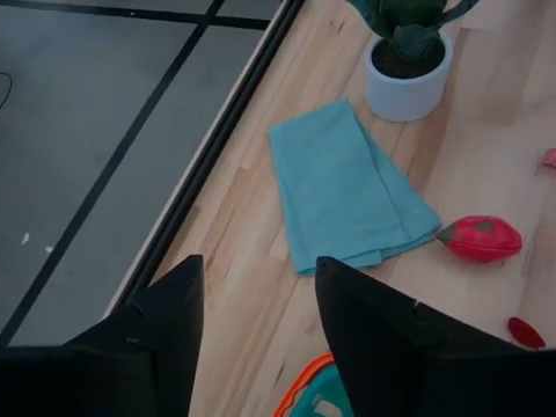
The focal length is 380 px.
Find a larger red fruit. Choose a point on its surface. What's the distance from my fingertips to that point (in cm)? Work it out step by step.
Where the fingertips would meet: pixel (260, 277), depth ≈ 11.0 cm
Larger red fruit: pixel (482, 239), depth ≈ 35.8 cm
Forward = object depth − fingertip depth = 35.8 − 11.0 = 24.8 cm
Right of the fingertips ≈ 23.7 cm
Down from the fingertips ≈ 0.7 cm
Straight-line distance = √(forward² + right² + down²) = √(24.8² + 23.7² + 0.7²) = 34.3 cm
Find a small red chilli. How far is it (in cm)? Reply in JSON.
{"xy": [526, 335], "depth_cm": 34.8}
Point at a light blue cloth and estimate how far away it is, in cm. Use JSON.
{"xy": [360, 219], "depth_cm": 43.8}
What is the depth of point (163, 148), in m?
1.74
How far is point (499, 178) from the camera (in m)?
0.42
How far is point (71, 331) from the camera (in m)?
1.47
